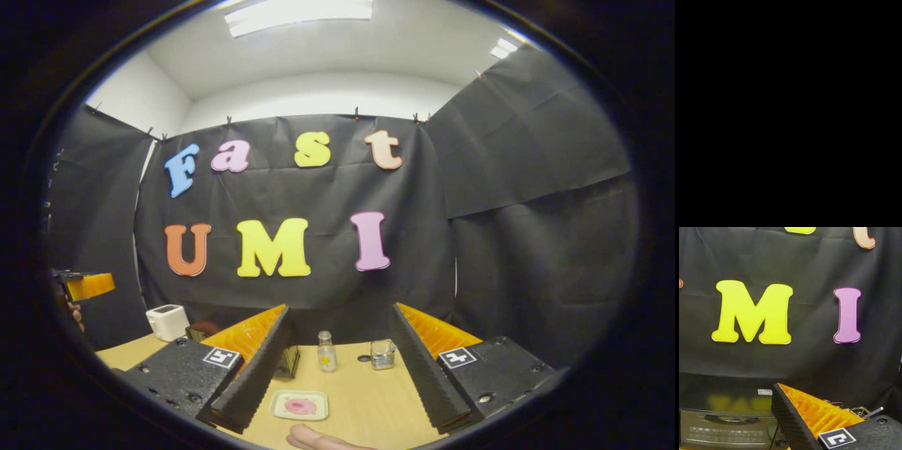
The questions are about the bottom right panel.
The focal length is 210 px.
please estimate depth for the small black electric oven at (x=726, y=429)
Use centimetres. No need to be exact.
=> ~49 centimetres
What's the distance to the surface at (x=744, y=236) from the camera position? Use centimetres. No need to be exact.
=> ~79 centimetres
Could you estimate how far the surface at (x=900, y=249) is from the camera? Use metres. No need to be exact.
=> ~1.01 metres
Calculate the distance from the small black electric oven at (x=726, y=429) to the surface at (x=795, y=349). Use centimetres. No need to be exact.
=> ~49 centimetres
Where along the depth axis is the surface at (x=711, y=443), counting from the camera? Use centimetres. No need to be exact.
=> ~49 centimetres
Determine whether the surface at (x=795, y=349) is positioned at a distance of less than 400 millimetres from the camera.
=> no
